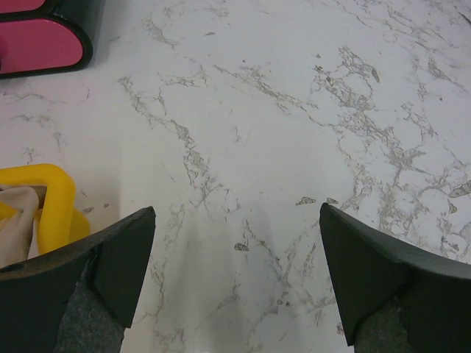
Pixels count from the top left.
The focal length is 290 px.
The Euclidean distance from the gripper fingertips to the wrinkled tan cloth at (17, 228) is 11.7 cm.
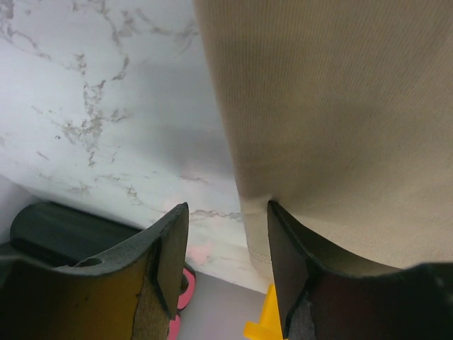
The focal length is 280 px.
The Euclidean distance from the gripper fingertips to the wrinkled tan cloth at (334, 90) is 8.7 cm.
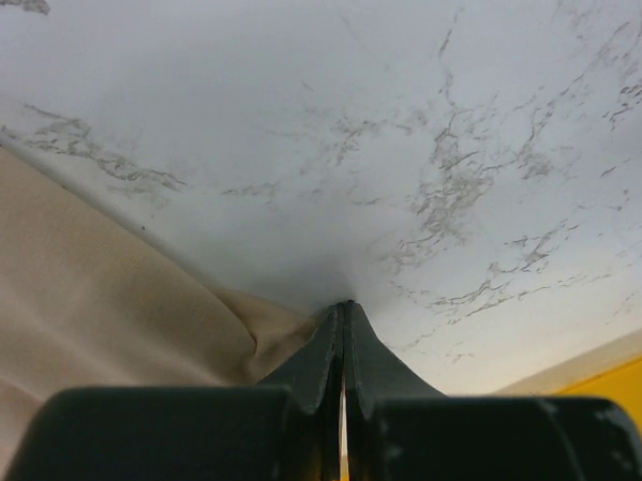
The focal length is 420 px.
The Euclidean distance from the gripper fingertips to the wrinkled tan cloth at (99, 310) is 7.7 cm.
